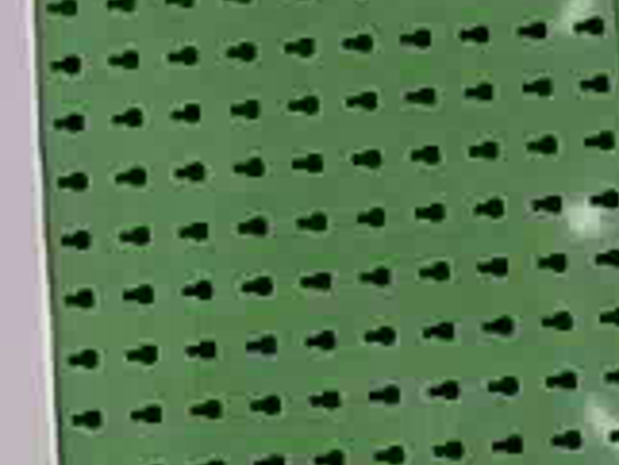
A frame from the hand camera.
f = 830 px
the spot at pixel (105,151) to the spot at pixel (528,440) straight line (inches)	17.2
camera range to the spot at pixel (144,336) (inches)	28.6
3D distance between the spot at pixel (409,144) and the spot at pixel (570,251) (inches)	6.6
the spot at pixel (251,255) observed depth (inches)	28.4
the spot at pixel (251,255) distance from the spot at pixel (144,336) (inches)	4.4
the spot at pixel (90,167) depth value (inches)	29.1
